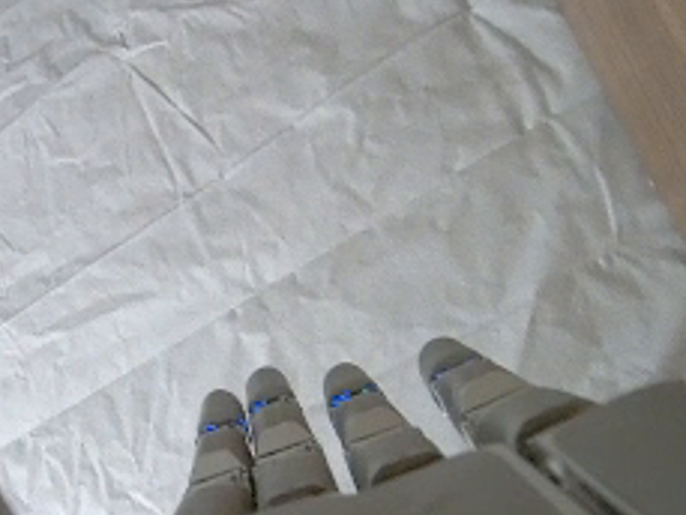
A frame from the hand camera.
How far is the surface at x=543, y=211 from me, looking through this camera? Answer in a sentence. Answer: The range from the camera to the surface at x=543, y=211 is 63.0 cm.
How far is the surface at x=256, y=139 from me, looking through this camera? Answer in a sentence. Answer: The range from the camera to the surface at x=256, y=139 is 67.6 cm.
How far is the surface at x=444, y=172 from me, looking through this camera? Answer in a sentence. Answer: The range from the camera to the surface at x=444, y=172 is 64.7 cm.
How far is the surface at x=82, y=300 from me, looking through this camera? Answer in a sentence. Answer: The range from the camera to the surface at x=82, y=300 is 69.0 cm.
How far is the surface at x=262, y=22 from me, looking through this camera? Answer in a sentence. Answer: The range from the camera to the surface at x=262, y=22 is 69.1 cm.
How far is the surface at x=624, y=345 from me, looking through this camera? Answer in a sentence. Answer: The range from the camera to the surface at x=624, y=345 is 60.4 cm.
